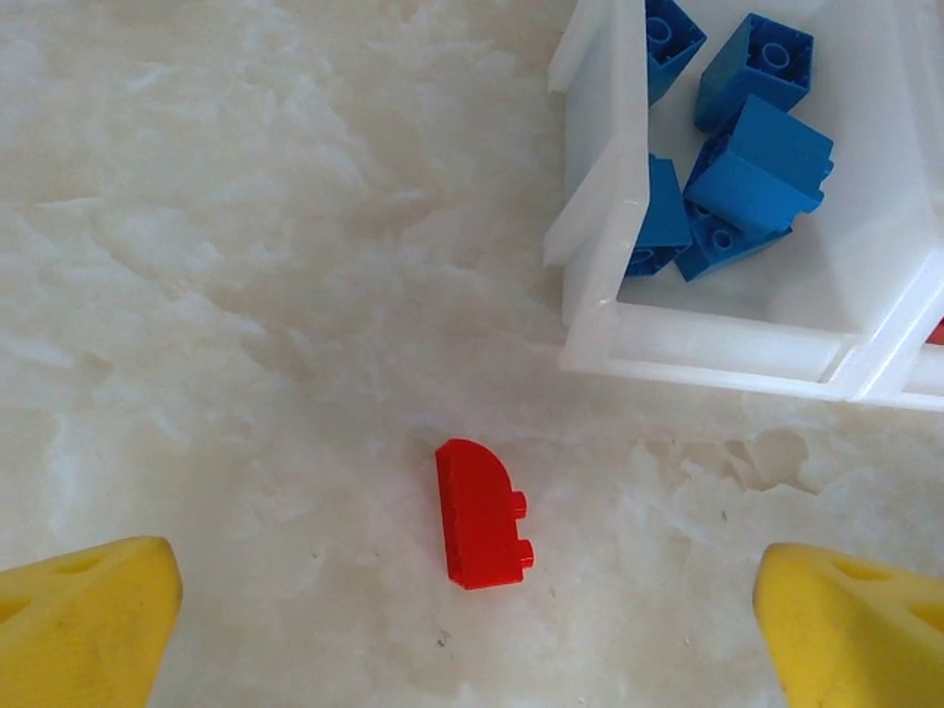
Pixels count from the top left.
[request] Suppose the blue brick at (x=764, y=59) stays put and the red lego at (x=487, y=553) gets nudged toward it. Seen from the camera, does the red lego at (x=487, y=553) slide left or right?
Options: left | right
[reply] right
[request] To pass between the blue brick at (x=764, y=59) and the red lego at (x=487, y=553) without going around either, which side of the blue brick at (x=764, y=59) should the fingers skim past, left or right?
Options: left | right
[reply] left
